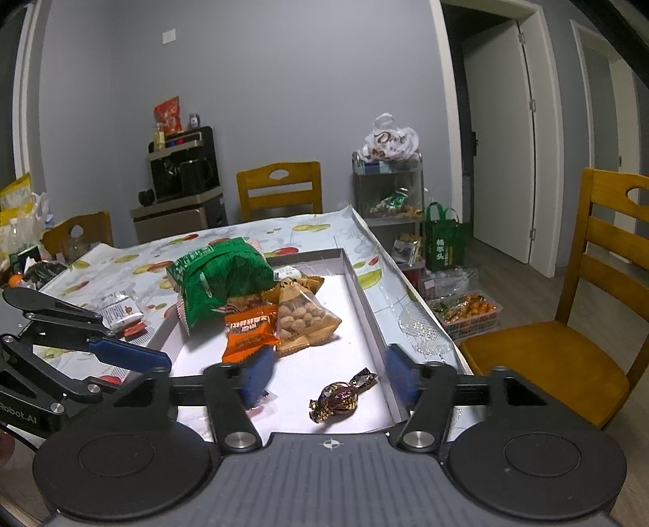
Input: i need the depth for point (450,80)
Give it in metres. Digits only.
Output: 1.380
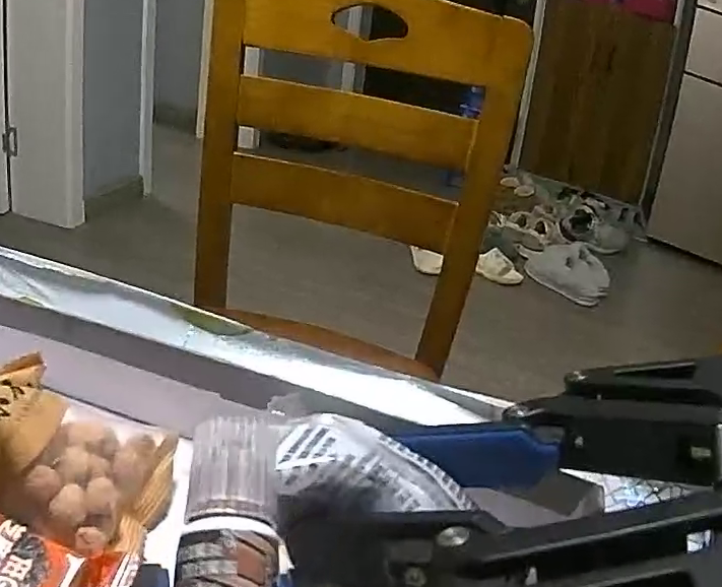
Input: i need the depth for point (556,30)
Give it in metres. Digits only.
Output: 3.174
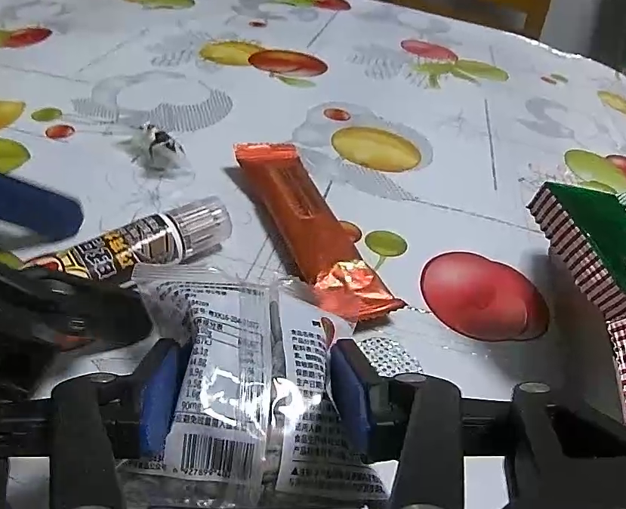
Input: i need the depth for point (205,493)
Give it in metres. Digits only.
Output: 0.114
